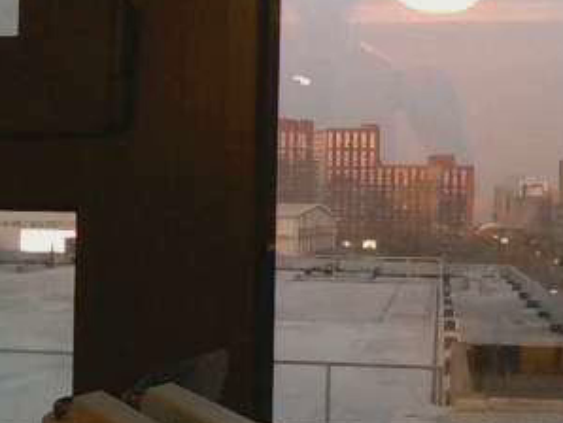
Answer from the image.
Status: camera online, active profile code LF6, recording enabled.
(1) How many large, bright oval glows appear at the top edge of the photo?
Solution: One
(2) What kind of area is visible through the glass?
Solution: An urban area with buildings
(3) How far would I have to move to get from the spot at pixel 233,150 to the spot at pixel 514,203 in a straight line? [centimetres]
Solution: Just about 21.4 centimeters.
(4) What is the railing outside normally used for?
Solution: It is normally used to keep people from falling over an edge.
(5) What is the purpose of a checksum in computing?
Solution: A checksum is used to detect errors in stored or transmitted data.
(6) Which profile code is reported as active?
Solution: LF6
(7) distance camera the spot at pixel 125,55
[centimetres]
Solution: I'd say 51.9 centimeters.
(8) I need the actual distance from the wooden mullion @ 178,59 to the spot at pixel 278,263, not the on-screen one. [centimetres]
Solution: approx 16.8 centimeters
